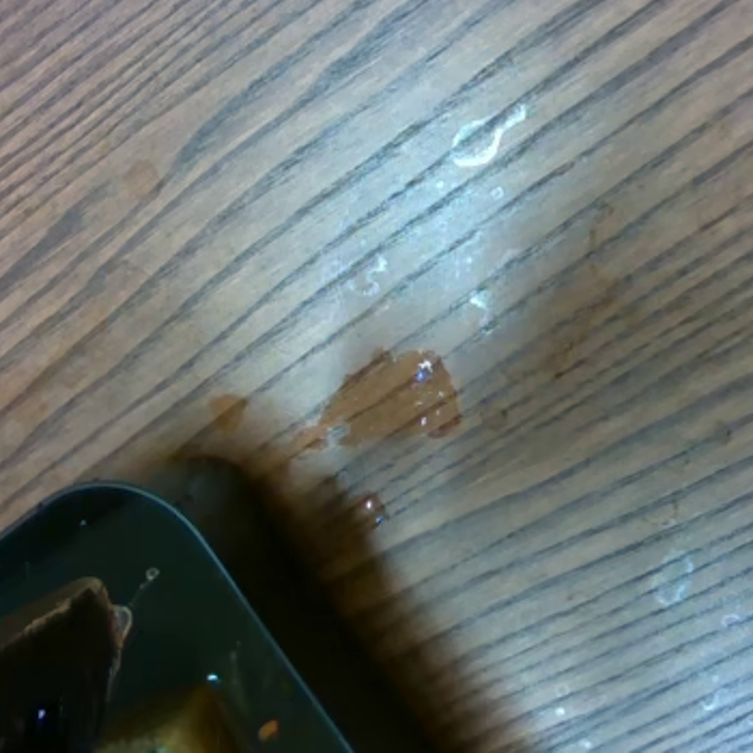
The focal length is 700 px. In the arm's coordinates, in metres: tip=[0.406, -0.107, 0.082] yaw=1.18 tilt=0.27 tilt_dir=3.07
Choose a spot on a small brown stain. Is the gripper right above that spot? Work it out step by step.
Small brown stain: pixel (392, 401)
Going straight down, the gripper lands at: (476, 438)
Gap right in the picture ≈ -0.022 m
Gap up in the picture ≈ 0.009 m
Picture right, in the arm's axes = (cos(yaw), sin(yaw)) = (cos(1.18), sin(1.18)) = (0.381, 0.925)
Picture up, in the arm's axes = (-sin(yaw), cos(yaw)) = (-0.925, 0.381)
Move = gap right × picture right + gap up × picture up = -0.022 × (0.381, 0.925) + 0.009 × (-0.925, 0.381) = (-0.017, -0.017) m
New position = tip + move = (0.406, -0.107) + (-0.017, -0.017) = (0.389, -0.124) m
Distance to move = √((-0.017)² + (-0.017)²) = 0.024 m
Lined up (within 0.02 m)? 0.024 ≥ 0.02, so no
